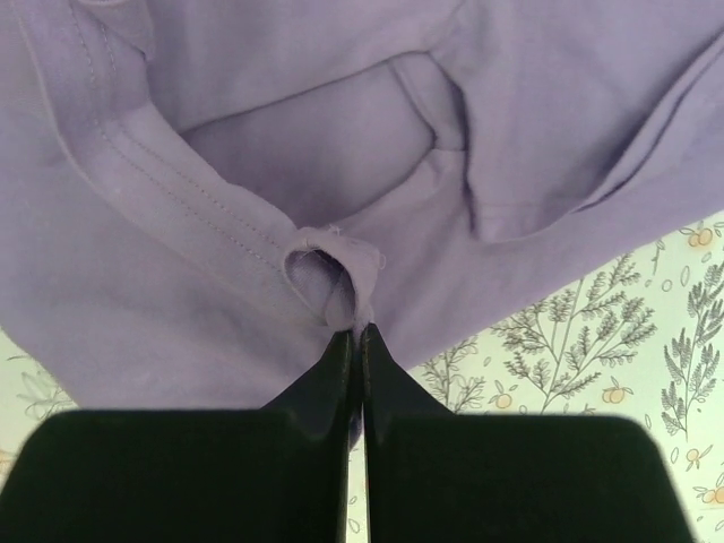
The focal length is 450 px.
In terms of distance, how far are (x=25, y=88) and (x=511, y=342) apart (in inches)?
9.81

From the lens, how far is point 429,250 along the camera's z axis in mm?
224

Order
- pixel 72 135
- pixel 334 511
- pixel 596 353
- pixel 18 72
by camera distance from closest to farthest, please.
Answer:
pixel 334 511 → pixel 72 135 → pixel 18 72 → pixel 596 353

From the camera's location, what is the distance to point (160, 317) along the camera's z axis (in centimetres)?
20.0

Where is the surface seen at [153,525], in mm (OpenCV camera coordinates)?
(-14, 16, 29)

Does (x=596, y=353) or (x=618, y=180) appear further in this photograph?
(x=596, y=353)

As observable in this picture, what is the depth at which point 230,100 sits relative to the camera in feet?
0.64

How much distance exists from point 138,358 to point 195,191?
10.1cm

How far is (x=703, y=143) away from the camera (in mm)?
220

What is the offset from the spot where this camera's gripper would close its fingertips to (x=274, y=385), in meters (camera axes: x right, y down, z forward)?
(-0.041, 0.034, 0.066)

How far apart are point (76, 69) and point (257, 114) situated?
0.08m

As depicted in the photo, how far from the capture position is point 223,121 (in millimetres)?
199

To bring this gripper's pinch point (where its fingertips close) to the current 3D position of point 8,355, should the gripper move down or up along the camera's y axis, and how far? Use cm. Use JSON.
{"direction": "down", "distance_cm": 2.0}

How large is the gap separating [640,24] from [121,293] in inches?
10.63

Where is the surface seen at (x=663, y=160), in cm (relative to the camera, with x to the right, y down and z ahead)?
(14.2, -5.5, 20.7)

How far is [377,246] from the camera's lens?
218mm

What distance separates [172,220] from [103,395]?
0.370 ft

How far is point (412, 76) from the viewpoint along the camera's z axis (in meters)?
0.20

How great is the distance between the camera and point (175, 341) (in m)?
0.20

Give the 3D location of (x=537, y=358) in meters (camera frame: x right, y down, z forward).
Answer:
(0.098, 0.045, 0.246)

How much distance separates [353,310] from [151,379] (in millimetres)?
123

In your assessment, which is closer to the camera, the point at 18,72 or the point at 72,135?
the point at 72,135

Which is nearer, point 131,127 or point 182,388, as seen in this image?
point 131,127

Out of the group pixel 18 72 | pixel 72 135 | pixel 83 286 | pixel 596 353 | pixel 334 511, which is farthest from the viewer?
pixel 596 353

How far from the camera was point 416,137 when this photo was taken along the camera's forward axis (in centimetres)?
21.0

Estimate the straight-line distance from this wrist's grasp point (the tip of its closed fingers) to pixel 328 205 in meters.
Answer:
0.08

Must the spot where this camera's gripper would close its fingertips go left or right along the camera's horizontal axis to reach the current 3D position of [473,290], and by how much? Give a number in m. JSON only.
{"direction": "right", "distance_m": 0.059}
